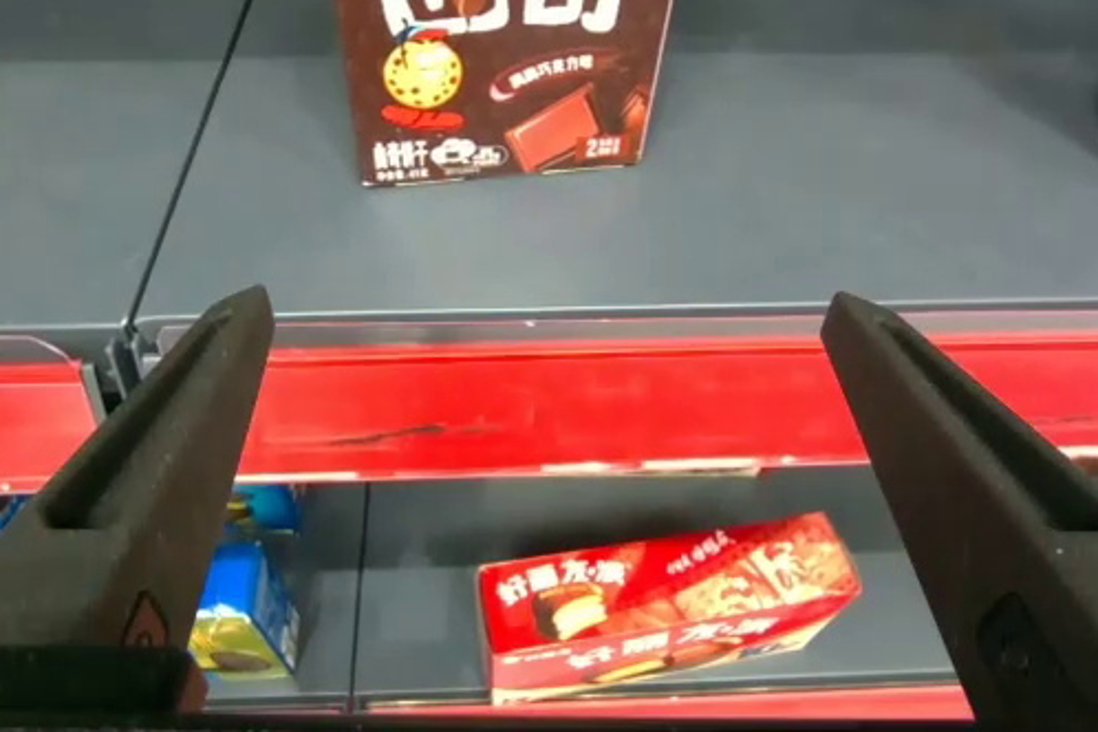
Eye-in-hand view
> Longest visible extent of the red box (centimeters)? Answer in JSON.
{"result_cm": 24.5}
> At what distance from the camera does the red box appear (centimeters)? Answer in JSON.
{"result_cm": 46.2}
